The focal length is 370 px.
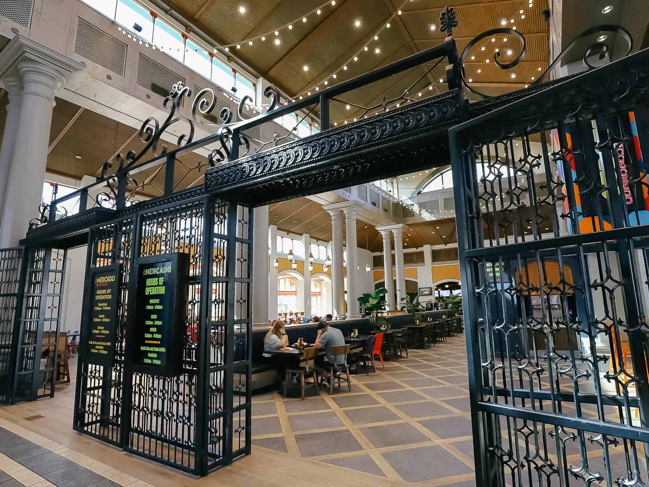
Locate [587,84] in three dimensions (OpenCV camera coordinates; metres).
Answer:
(1.16, -0.70, 1.60)

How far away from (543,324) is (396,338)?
7.75 metres

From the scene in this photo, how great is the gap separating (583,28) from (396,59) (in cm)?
698

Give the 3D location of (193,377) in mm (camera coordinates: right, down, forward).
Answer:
(-1260, 1294, 3600)

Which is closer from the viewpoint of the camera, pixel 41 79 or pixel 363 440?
pixel 363 440

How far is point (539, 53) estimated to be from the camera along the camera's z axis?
26.5 ft

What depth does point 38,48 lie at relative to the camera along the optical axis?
541cm

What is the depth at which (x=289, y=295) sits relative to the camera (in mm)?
19595

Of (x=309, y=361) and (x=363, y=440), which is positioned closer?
(x=363, y=440)

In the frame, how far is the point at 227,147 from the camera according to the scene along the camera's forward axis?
3.31 m

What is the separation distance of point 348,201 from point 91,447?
9592 mm

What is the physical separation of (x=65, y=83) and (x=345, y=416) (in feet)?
22.0

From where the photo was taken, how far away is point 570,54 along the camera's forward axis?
4.25m

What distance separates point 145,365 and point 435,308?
18.3 m

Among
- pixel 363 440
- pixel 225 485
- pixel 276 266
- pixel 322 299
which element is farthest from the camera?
pixel 322 299

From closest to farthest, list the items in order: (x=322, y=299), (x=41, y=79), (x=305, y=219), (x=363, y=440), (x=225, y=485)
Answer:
(x=225, y=485), (x=363, y=440), (x=41, y=79), (x=305, y=219), (x=322, y=299)

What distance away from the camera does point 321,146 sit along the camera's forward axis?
2602 millimetres

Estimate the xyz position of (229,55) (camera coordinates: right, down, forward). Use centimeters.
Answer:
(-225, -449, 887)

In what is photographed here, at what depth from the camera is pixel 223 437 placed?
316 centimetres

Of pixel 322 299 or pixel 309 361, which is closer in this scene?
pixel 309 361

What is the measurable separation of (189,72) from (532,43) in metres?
7.28

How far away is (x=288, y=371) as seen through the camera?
5.62 metres

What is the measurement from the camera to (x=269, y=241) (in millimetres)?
16418
